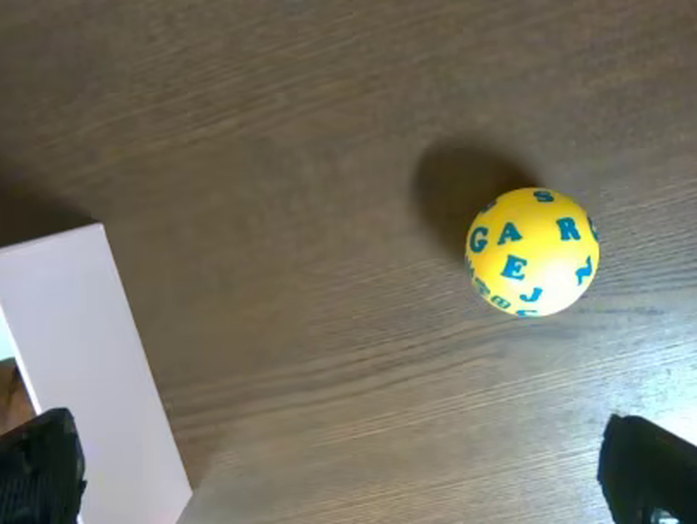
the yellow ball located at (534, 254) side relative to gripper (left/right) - right
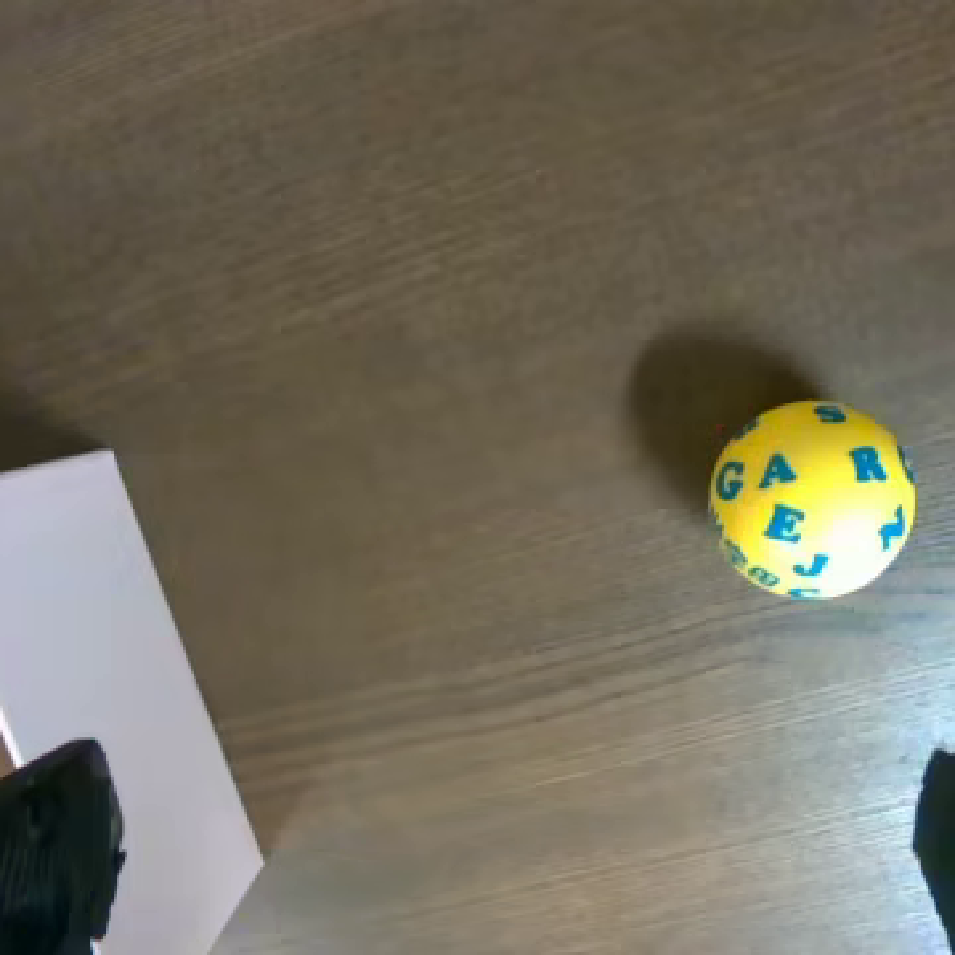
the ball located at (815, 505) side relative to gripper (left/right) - right
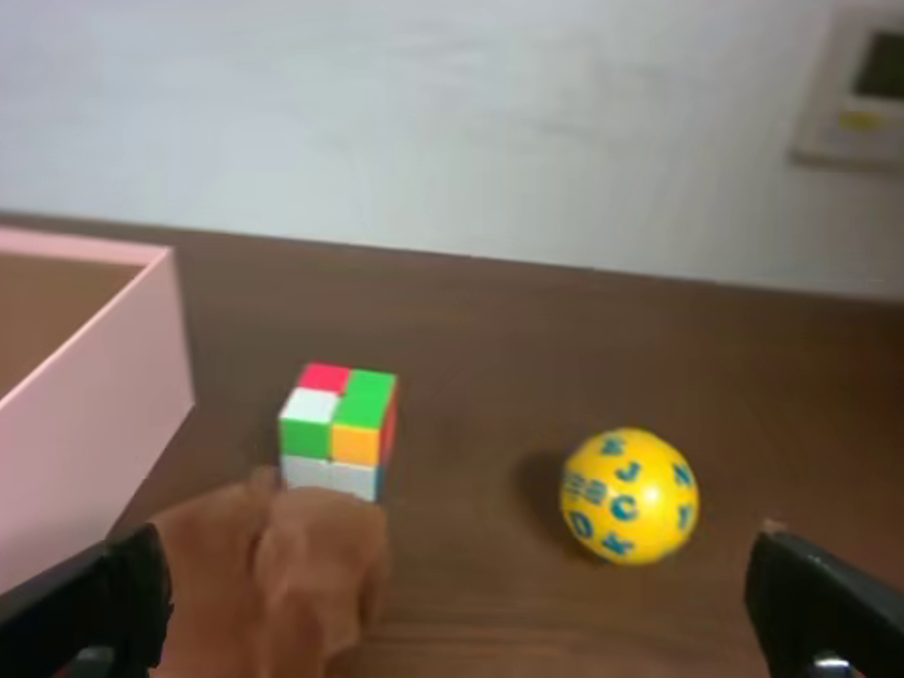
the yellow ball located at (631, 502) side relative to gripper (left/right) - right
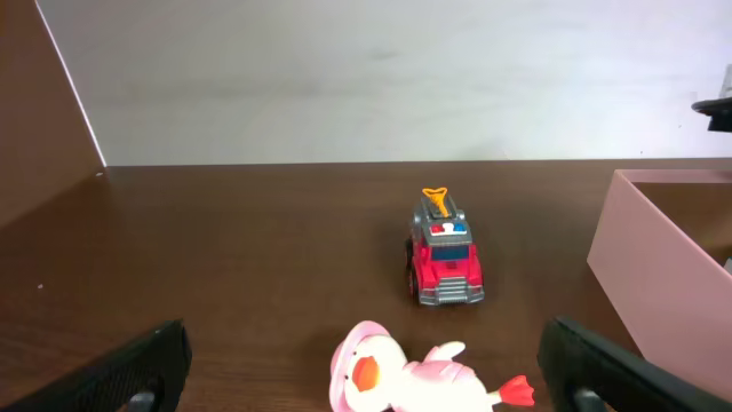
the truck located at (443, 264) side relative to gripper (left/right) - right
